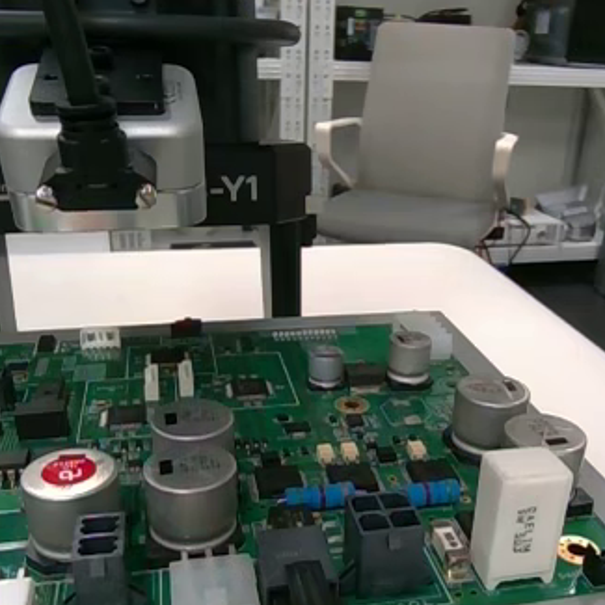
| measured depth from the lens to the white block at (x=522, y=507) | 0.130 meters |
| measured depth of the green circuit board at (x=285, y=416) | 0.197 meters |
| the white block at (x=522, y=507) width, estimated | 0.016 meters |
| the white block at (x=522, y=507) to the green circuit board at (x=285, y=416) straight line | 0.084 meters |
